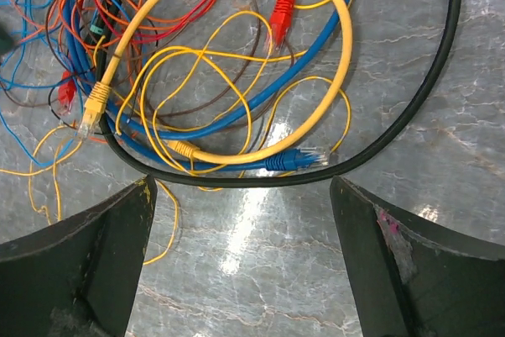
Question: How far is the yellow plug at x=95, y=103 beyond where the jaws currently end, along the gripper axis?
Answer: 10.5 cm from the fingertips.

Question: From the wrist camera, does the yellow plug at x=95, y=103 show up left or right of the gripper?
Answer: The answer is left.

